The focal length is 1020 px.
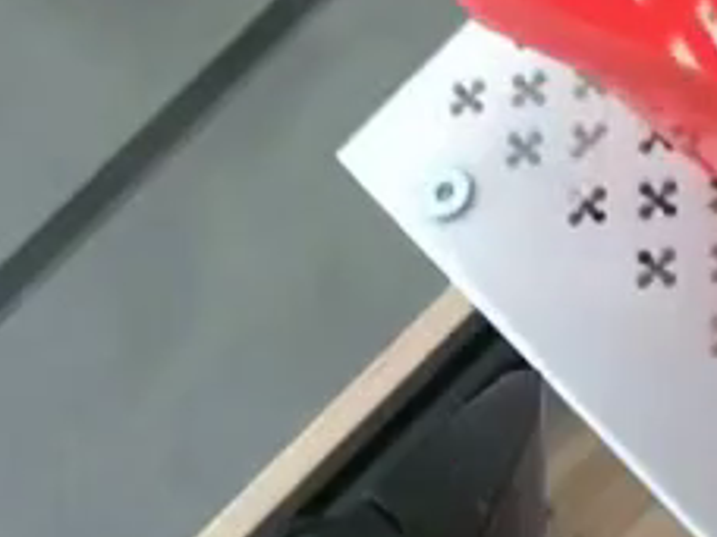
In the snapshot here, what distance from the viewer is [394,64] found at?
138.6cm

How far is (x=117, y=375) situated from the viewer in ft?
4.691

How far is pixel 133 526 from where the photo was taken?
133.3 cm

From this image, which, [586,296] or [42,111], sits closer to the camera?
[586,296]

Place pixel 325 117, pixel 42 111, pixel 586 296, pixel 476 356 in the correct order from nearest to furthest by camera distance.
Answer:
pixel 586 296 < pixel 476 356 < pixel 325 117 < pixel 42 111

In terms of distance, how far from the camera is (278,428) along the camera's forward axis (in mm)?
1276

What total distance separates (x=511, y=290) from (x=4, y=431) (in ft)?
4.708

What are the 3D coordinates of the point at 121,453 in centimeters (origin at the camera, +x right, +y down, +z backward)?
(-29.0, 23.4, -138.3)

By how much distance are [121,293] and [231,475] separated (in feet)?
1.094

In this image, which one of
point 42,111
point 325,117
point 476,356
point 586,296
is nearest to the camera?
point 586,296

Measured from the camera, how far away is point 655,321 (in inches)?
5.67

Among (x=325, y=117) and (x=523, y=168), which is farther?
(x=325, y=117)

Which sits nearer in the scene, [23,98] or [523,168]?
[523,168]

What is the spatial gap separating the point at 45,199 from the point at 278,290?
45.8cm

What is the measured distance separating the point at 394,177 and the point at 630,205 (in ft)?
0.138

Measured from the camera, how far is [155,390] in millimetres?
1389

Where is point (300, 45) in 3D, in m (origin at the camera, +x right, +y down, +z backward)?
(-0.076, -0.318, -1.479)

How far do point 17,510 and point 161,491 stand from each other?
0.224m

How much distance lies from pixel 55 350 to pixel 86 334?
0.052m

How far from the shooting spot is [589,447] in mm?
281

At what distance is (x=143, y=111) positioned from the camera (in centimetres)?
157.8

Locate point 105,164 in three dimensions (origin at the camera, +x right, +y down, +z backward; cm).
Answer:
(-35.7, -15.4, -157.8)

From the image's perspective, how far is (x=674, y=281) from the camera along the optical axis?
5.69 inches
